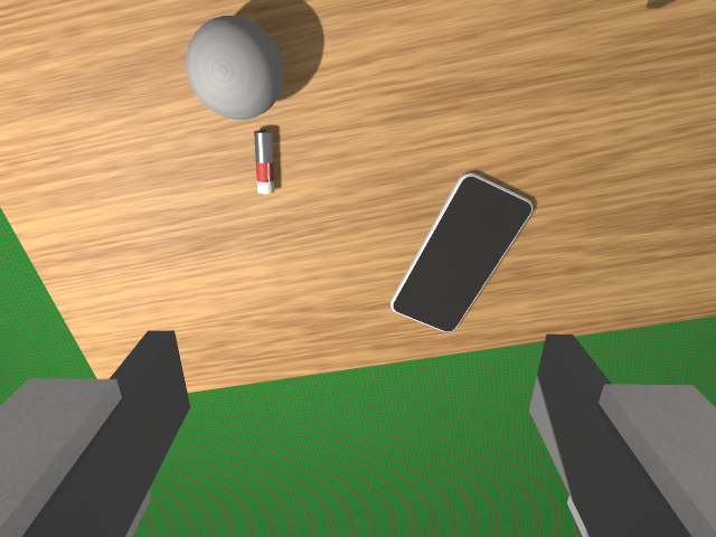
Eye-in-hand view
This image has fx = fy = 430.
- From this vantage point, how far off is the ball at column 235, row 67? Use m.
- Looks like 0.276 m.
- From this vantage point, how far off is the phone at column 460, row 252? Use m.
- Looks like 0.391 m.
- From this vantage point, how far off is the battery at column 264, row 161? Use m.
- Looks like 0.353 m.
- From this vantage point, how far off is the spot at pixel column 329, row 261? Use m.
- Looks like 0.405 m.
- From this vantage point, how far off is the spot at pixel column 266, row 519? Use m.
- Looks like 1.692 m.
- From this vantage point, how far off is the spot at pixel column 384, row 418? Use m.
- Looks like 1.460 m.
